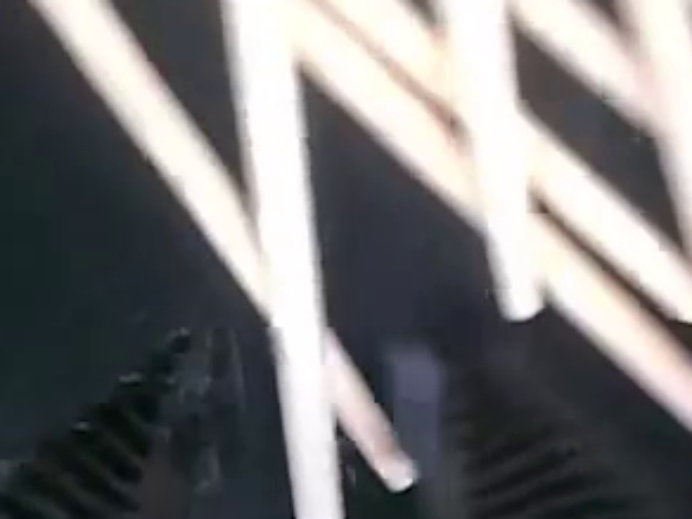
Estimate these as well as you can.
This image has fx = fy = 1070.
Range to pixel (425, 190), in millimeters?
I'd estimate 120 mm.
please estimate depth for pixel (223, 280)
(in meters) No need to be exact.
Somewhere near 0.13 m.
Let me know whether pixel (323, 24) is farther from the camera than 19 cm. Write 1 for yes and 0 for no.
0
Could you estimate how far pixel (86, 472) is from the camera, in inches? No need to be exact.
It's roughly 4 in from the lens.
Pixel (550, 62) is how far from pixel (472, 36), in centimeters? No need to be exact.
I'd say 1 cm.
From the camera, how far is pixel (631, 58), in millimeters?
It's 111 mm away.
